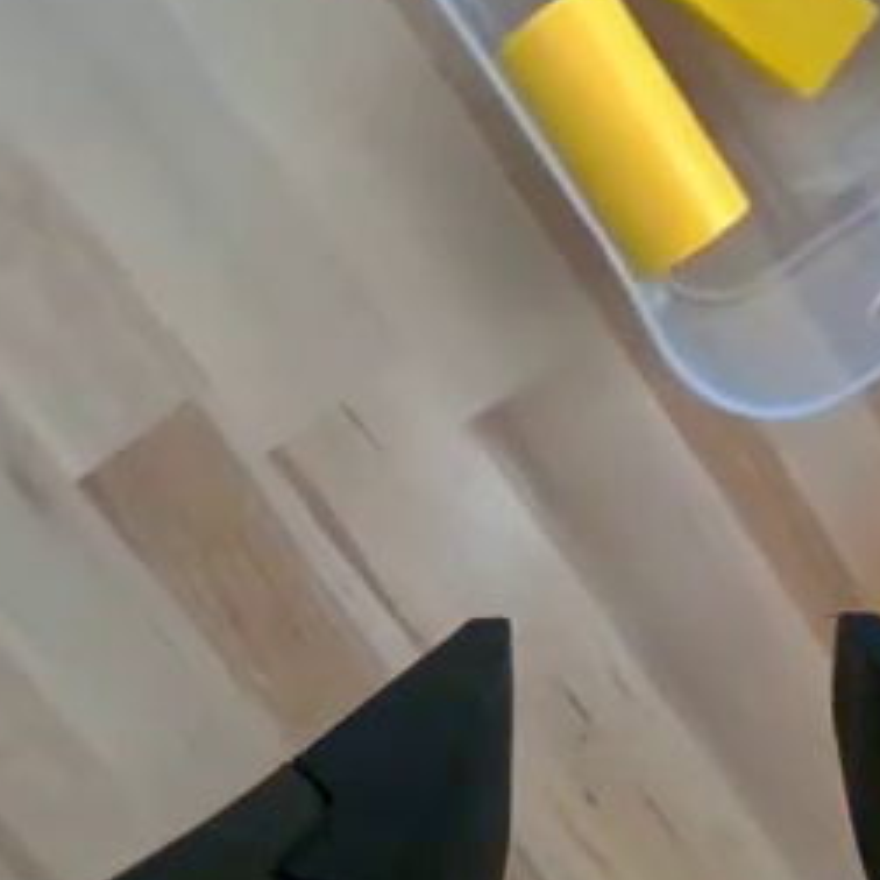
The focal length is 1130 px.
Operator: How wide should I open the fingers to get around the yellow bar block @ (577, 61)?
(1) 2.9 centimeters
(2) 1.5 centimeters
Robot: 1
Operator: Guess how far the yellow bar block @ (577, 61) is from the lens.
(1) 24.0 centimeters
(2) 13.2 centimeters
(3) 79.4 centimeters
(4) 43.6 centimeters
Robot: 1
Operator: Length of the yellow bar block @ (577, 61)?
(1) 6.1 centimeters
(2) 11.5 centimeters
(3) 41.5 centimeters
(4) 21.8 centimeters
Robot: 1
